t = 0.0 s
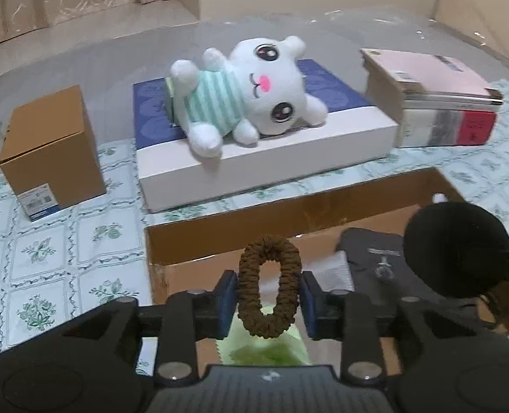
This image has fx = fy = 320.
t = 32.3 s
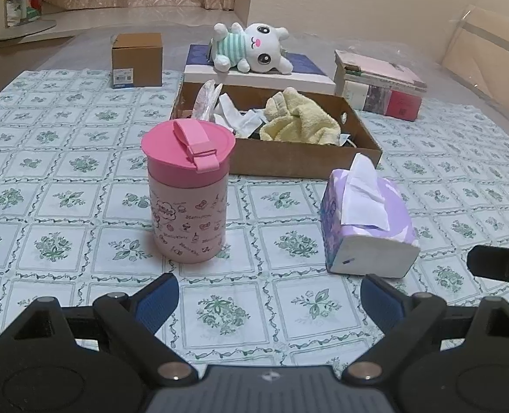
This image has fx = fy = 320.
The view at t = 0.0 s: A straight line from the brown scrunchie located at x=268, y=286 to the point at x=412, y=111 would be 35.1 cm long.
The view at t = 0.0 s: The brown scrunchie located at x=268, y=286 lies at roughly 29.2 cm from the camera.
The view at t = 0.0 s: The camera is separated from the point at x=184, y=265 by 32.7 cm.
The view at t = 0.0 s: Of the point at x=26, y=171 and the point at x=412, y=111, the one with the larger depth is the point at x=412, y=111.
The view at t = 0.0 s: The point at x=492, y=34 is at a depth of 102.9 cm.
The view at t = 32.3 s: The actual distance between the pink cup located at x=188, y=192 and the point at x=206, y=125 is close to 8.1 cm.
